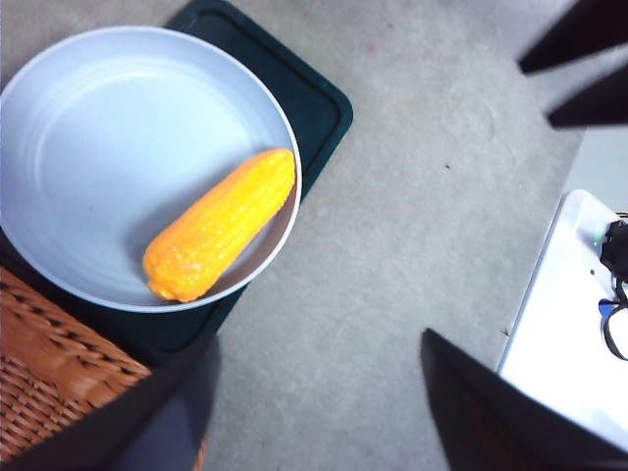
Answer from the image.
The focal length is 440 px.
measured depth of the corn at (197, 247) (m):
0.284
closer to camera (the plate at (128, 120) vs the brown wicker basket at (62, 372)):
brown wicker basket
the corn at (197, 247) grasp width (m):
0.044
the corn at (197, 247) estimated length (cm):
13.7
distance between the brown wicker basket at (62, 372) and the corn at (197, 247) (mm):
103
